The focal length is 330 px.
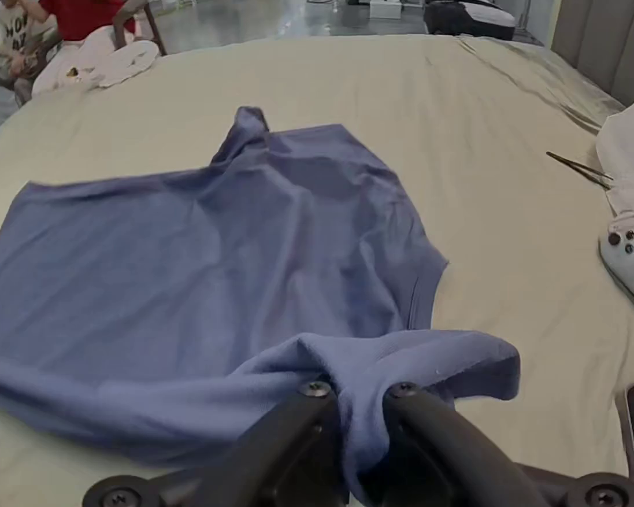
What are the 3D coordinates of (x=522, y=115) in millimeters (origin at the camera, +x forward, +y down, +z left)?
(439, -228, -338)

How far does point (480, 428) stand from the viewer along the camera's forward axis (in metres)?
0.199

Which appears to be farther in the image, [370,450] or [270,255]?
[270,255]

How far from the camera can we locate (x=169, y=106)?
565mm

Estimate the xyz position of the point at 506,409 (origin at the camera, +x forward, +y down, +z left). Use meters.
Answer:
(0.203, 0.122, -0.137)

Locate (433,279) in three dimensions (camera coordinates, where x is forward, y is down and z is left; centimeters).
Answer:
(26.4, 2.3, -9.7)

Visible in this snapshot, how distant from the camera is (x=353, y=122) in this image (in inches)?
17.88

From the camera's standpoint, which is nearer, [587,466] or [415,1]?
[587,466]

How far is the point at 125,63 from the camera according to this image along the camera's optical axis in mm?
757

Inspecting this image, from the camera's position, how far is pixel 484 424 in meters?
0.199

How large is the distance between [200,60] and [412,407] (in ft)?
3.020

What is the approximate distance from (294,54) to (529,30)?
302.4cm

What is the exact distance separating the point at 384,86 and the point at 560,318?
0.473 metres

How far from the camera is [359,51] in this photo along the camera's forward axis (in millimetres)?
657

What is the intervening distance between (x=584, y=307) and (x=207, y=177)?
428 mm

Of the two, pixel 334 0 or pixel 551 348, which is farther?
pixel 334 0

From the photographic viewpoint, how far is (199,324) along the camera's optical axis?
0.279 metres

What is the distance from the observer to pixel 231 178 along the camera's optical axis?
0.354 m

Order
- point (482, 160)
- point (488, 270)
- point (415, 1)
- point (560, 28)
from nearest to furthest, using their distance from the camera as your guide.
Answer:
point (488, 270)
point (482, 160)
point (560, 28)
point (415, 1)

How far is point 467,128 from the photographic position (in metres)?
0.423

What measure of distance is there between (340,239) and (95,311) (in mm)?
267

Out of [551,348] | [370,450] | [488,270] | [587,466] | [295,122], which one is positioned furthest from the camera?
[295,122]

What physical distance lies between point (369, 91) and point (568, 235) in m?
0.398
